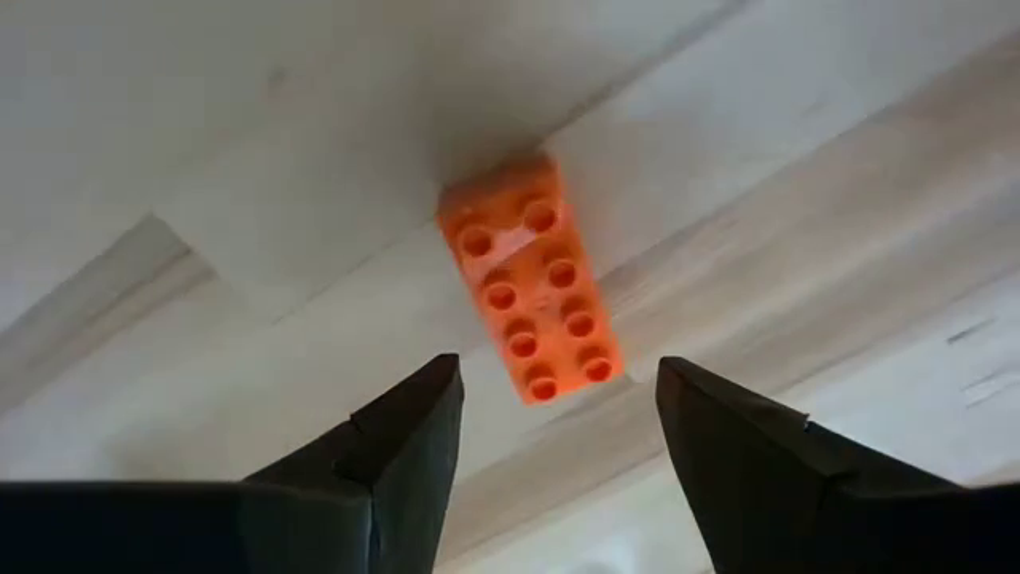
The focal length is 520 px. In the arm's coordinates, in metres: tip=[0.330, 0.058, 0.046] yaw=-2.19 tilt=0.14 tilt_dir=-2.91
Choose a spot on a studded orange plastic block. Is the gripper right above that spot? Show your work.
Studded orange plastic block: pixel (504, 217)
Where the gripper would land: (545, 309)
Error right in the image ~ -0.011 m
Error up in the image ~ 0.025 m
Image right, in the arm's axes = (cos(yaw), sin(yaw)) = (cos(-2.19), sin(-2.19)) = (-0.580, -0.814)
Image up, in the arm's axes = (-sin(yaw), cos(yaw)) = (0.814, -0.580)
Move = error right * image right + error up * image up = -0.011 * (-0.580, -0.814) + 0.025 * (0.814, -0.580) = (0.027, -0.006) m
Goal = tip + move = (0.330, 0.058) + (0.027, -0.006) = (0.357, 0.052) m
Length of the move = sqrt(0.027**2 + (-0.006)**2) = 0.028 m
Lined up (within 0.02 m)? 0.028 >= 0.02, so no
